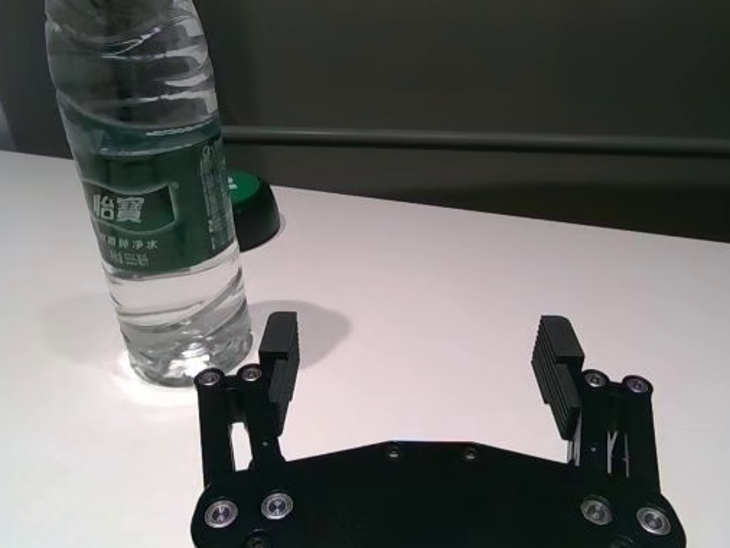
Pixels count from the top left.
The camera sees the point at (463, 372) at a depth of 288 mm.
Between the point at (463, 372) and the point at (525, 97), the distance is 640 mm.
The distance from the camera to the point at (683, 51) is 746 mm.
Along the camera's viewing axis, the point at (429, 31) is 792 mm out.
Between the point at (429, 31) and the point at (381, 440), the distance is 688 mm.
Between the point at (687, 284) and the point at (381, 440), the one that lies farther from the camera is the point at (687, 284).
